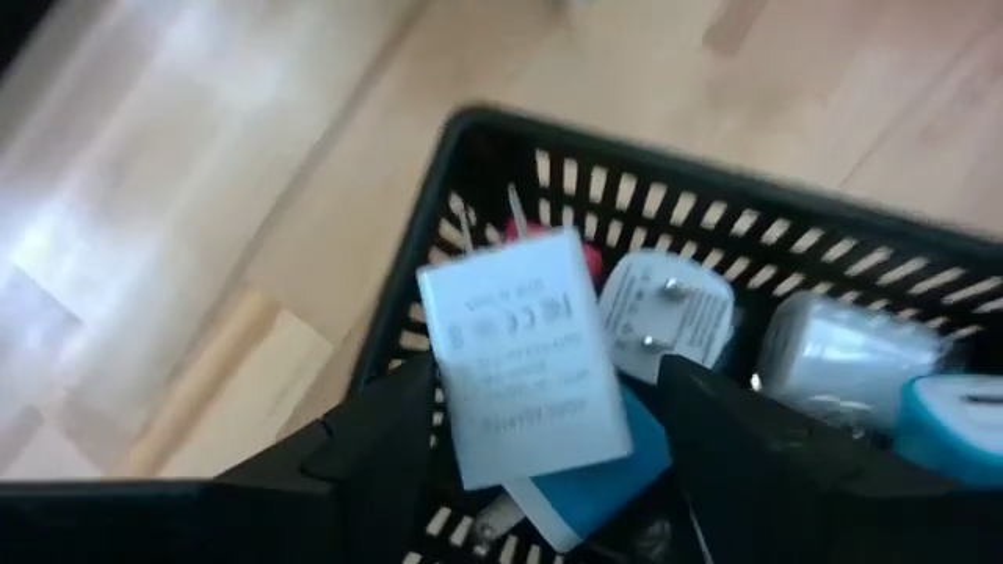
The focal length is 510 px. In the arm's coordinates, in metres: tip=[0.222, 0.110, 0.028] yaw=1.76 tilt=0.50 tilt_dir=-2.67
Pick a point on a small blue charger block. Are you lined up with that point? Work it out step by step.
Small blue charger block: at (569, 500)
Where the gripper would land: (562, 369)
Offset right in the image ≈ 0.003 m
Offset up in the image ≈ -0.028 m
Image right, in the arm's axes = (cos(yaw), sin(yaw)) = (cos(1.76), sin(1.76)) = (-0.188, 0.982)
Image up, in the arm's axes = (-sin(yaw), cos(yaw)) = (-0.982, -0.188)
Move = offset right · image right + offset up · image up = 0.003 · (-0.188, 0.982) + (-0.028) · (-0.982, -0.188) = (0.027, 0.008) m
Target = tip + move = (0.222, 0.110) + (0.027, 0.008) = (0.249, 0.118) m
Length of the move = √(0.027² + 0.008²) = 0.028 m
Lined up (within 0.02 m)? 0.028 ≥ 0.02, so no
